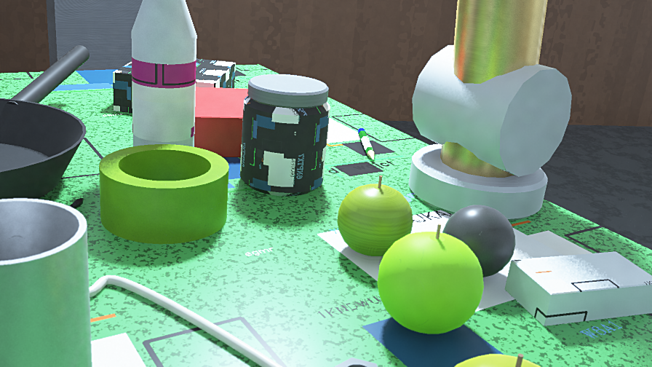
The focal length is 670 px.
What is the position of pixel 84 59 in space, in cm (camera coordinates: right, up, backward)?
(-30.3, 15.5, -84.4)

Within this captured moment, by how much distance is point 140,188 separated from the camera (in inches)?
20.41

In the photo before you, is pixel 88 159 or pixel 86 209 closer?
pixel 86 209

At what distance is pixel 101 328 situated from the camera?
0.42 meters

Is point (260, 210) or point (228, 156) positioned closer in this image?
point (260, 210)

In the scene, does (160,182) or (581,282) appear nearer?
(581,282)

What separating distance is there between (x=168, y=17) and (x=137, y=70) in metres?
0.06

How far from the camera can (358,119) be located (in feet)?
3.05

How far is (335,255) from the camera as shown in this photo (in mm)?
546

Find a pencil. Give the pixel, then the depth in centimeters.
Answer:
(366,143), 80.3 centimeters

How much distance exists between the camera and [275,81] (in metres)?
0.65

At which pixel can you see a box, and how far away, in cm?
[580,287], 47.6 cm

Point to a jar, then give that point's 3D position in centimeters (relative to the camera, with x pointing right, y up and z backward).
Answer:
(284,134), at (-3.8, 4.5, -62.2)

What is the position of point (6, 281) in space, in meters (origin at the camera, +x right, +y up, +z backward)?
(-0.127, -0.039, -0.267)

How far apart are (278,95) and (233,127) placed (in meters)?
0.13

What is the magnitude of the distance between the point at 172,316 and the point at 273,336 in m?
0.07

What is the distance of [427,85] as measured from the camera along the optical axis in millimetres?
664

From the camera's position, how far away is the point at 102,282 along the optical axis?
464 millimetres

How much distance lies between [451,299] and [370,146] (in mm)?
390

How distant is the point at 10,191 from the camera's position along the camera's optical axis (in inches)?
21.72
